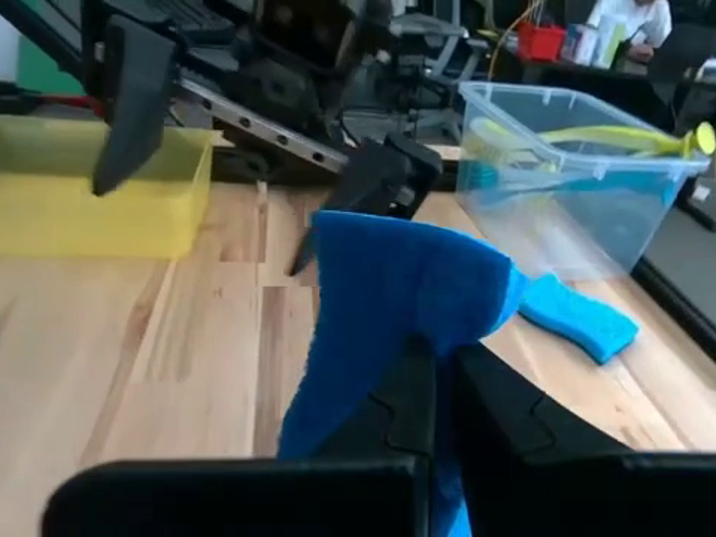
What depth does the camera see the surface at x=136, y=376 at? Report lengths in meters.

0.355 meters

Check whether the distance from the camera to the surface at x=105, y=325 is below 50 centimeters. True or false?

True

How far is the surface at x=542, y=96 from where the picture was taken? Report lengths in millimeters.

625 millimeters

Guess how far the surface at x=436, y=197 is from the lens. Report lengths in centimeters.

66.2 centimeters

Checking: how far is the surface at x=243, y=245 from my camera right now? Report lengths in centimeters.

51.2 centimeters

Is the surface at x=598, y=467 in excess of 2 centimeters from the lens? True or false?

True

